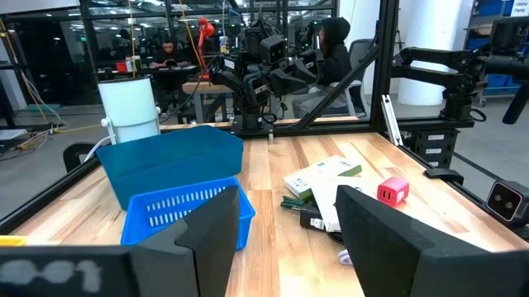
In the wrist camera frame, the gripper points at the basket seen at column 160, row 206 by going down.
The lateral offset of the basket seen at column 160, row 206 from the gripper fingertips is 6.5 inches left.
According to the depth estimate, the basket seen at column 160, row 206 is 15.4 inches from the camera.
